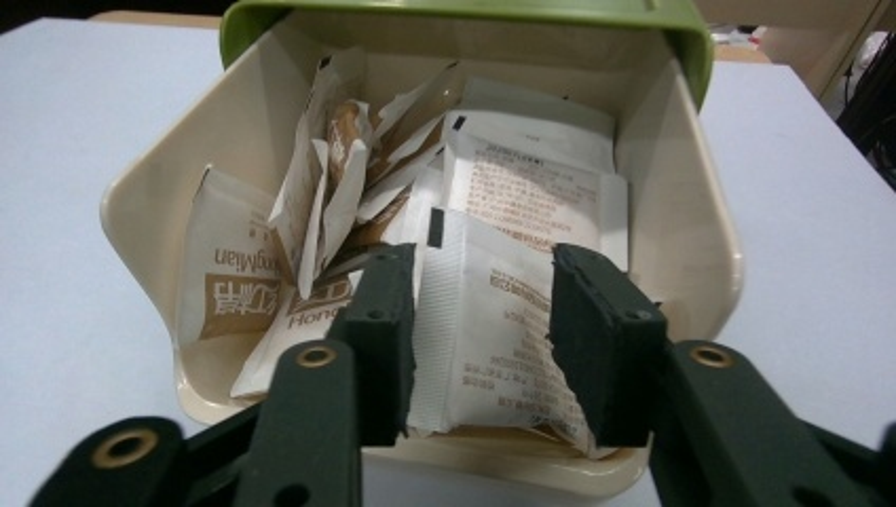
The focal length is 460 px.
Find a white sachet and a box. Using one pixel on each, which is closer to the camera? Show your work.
White sachet: at (229, 290), depth ≈ 13.9 cm
Box: at (618, 53), depth ≈ 17.4 cm
Comparison: 13.9 < 17.4
Closer: white sachet
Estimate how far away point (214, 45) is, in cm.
46.3
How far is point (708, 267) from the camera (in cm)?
9.6
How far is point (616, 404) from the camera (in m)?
0.07
